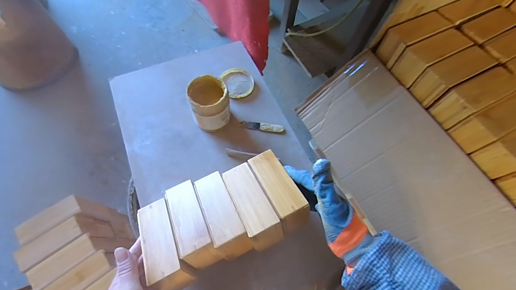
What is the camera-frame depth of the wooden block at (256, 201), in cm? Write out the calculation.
Edge pixels: (234, 167), (272, 245)
True span parallel to the image plane ≈ 14.2 cm
Span in pixels = √((272 − 234)² + (245 − 167)²) = 87 px
Focal length ≈ 240 px
Depth = focal length × true span / span in pixels = 240 × 14.2 / 87 = 39.2 cm
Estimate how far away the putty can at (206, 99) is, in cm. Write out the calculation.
Edge pixels: (208, 74), (208, 131)
True span parallel to the image plane ≈ 12.2 cm
Span in pixels = 131 − 74 = 57 px
Depth = focal length × true span / span in pixels = 240 × 12.2 / 57 = 51.4 cm
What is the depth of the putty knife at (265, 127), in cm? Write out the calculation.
Edge pixels: (240, 124), (285, 130)
True span parallel to the image plane ≈ 10.5 cm
Span in pixels = √((285 − 240)² + (130 − 124)²) = 45 px
Depth = focal length × true span / span in pixels = 240 × 10.5 / 45 = 56.0 cm
